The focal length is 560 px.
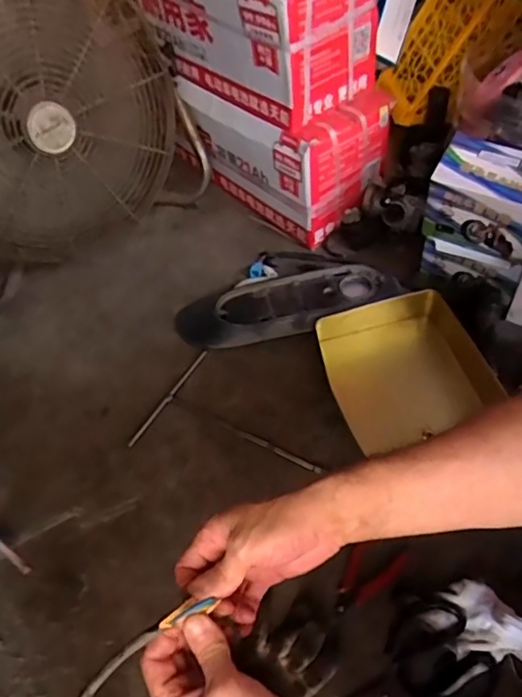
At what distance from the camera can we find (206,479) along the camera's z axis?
2.492 feet

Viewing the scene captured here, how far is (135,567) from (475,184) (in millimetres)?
699

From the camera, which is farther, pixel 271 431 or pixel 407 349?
pixel 407 349

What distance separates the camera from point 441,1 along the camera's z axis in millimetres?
942

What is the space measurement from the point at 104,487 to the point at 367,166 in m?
0.702

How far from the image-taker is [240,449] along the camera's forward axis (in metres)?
0.785

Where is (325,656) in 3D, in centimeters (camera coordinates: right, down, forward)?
(7.3, 35.1, 60.6)

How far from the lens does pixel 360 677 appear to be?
589mm

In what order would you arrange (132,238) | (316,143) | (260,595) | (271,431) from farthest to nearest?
(132,238)
(316,143)
(271,431)
(260,595)

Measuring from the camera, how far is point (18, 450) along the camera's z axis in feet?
2.728

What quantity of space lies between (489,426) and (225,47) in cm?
81.3

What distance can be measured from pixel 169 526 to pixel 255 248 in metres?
0.567

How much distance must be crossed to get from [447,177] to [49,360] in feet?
2.225

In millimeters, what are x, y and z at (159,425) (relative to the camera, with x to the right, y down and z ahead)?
(-151, 116, 828)

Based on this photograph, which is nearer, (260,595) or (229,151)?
(260,595)

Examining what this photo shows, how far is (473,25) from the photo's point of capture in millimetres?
918

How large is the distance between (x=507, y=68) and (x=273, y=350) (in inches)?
22.83

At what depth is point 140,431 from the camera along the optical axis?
824 mm

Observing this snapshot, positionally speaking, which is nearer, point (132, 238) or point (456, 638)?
point (456, 638)

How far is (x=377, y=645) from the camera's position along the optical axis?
609 mm

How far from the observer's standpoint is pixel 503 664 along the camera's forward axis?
1.922ft

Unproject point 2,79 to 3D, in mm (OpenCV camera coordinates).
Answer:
(-352, -364, 804)

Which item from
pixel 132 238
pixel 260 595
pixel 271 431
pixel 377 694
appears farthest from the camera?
pixel 132 238
